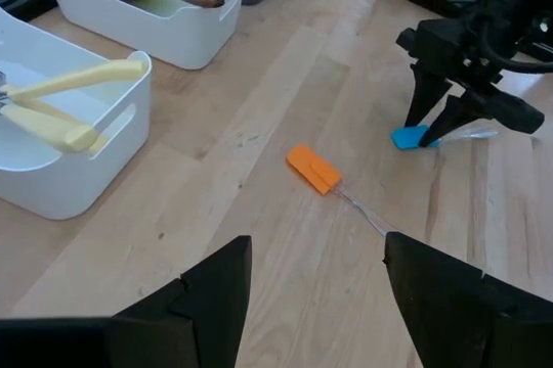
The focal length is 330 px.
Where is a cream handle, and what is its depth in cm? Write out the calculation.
Position in the image: (117, 70)
Endpoints: (9, 91), (145, 65)
Span in the image = √((145 - 9)² + (91 - 65)²) = 138 px
Real span ≈ 11.1 cm
Depth = focal length × real span / span in the image = 330 × 11.1 / 138 = 26.5 cm
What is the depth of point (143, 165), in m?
0.301
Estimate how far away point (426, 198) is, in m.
0.362
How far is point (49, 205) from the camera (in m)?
0.236
